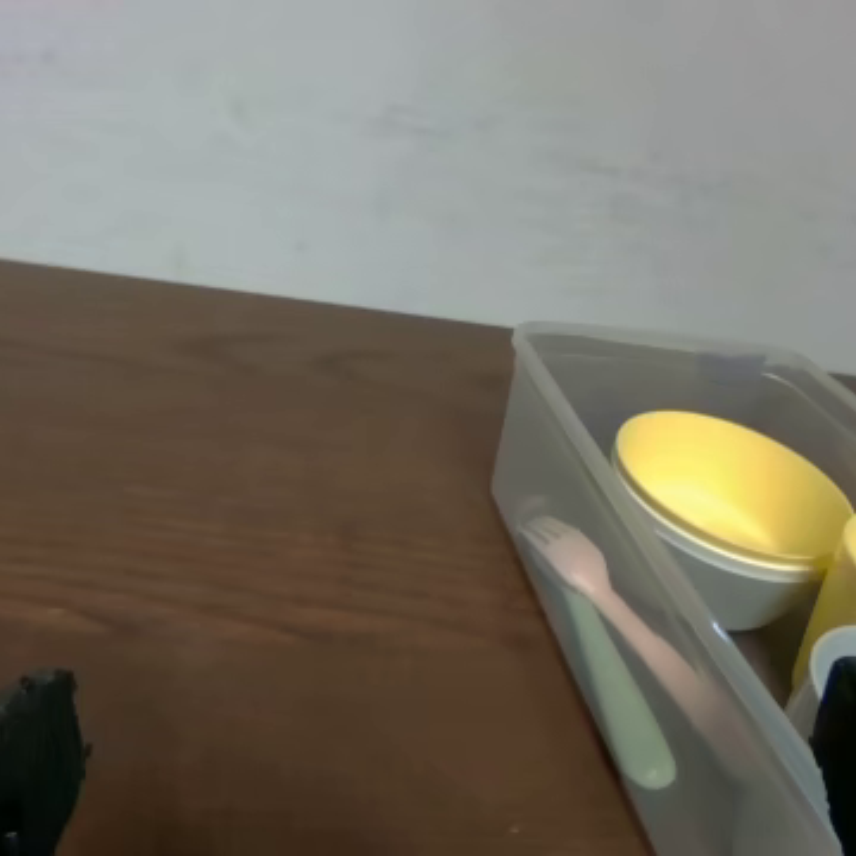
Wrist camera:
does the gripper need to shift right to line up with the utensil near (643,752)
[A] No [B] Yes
[B] Yes
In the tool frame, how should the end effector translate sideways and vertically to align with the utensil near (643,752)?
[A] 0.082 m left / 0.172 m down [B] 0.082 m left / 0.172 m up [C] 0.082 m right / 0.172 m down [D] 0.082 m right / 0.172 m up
[C] 0.082 m right / 0.172 m down
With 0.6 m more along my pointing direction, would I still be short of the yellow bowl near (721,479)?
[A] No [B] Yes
[A] No
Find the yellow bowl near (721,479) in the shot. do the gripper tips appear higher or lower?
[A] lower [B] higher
[A] lower
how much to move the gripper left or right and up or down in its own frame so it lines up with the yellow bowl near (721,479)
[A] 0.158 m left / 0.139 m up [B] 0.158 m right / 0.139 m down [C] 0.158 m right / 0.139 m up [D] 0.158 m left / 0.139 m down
[B] 0.158 m right / 0.139 m down
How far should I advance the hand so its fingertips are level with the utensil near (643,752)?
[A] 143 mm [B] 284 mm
[A] 143 mm
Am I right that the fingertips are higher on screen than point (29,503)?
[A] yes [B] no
[B] no
